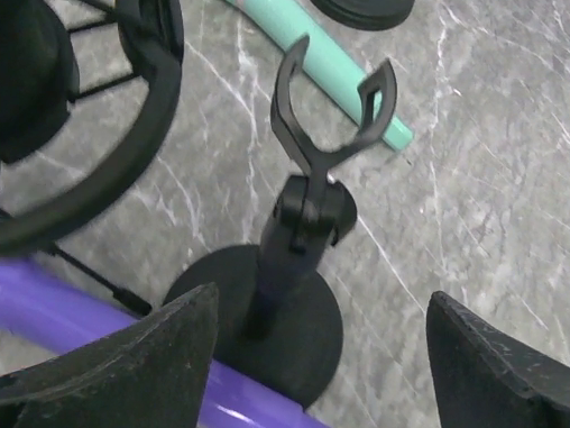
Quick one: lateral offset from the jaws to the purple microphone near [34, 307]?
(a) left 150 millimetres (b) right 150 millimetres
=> (a)
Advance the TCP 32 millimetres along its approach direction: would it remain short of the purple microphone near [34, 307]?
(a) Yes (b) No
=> (a)
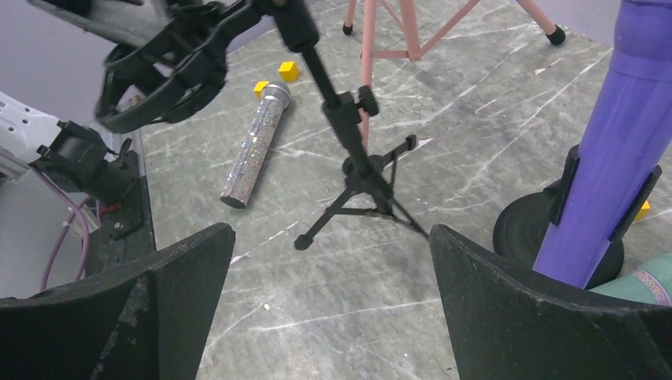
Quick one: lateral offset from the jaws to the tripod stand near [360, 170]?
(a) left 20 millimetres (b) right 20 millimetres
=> (b)
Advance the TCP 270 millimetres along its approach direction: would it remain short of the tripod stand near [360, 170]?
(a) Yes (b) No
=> (b)
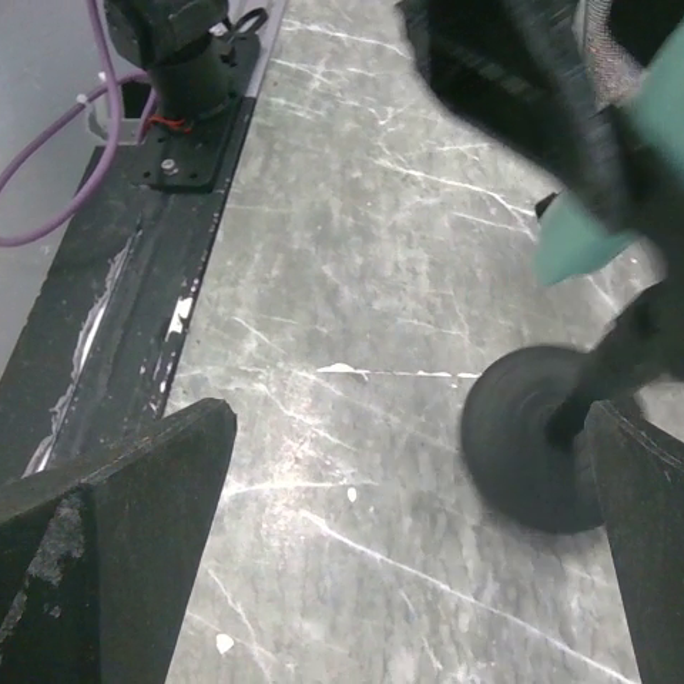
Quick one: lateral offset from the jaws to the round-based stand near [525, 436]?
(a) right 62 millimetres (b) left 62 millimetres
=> (a)
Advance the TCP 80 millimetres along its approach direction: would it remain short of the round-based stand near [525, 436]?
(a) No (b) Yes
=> (b)
